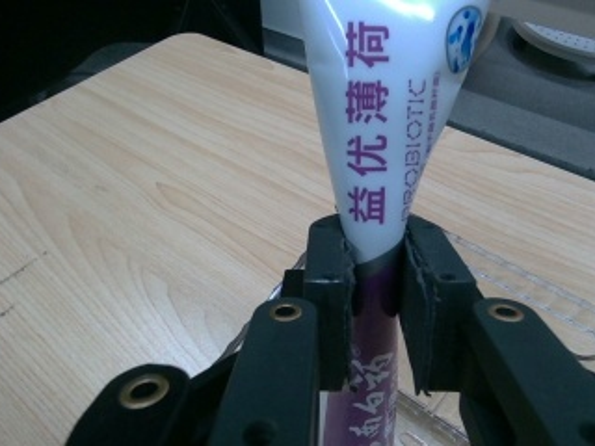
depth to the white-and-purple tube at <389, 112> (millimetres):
74
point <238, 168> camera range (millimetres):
307
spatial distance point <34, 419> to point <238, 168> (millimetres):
188
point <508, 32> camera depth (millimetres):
1661
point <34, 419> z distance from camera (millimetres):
201
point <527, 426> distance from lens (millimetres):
48
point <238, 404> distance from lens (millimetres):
52
